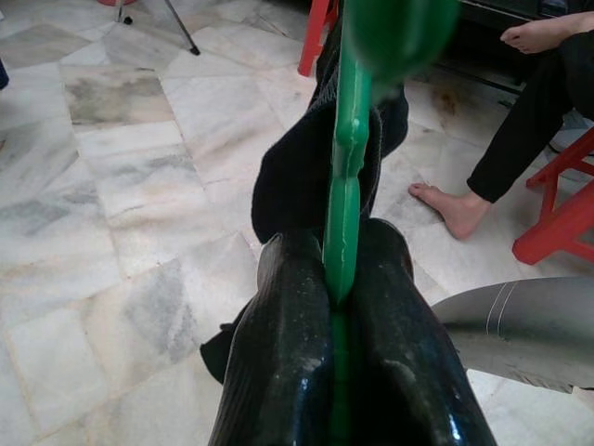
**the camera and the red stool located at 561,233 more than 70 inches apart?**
no

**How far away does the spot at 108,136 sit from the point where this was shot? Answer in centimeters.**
117.3

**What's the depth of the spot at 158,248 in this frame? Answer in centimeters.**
97.6

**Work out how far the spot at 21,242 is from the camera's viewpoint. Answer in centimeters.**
95.8

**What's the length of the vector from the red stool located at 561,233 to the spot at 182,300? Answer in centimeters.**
96.9

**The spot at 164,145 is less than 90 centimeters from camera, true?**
no

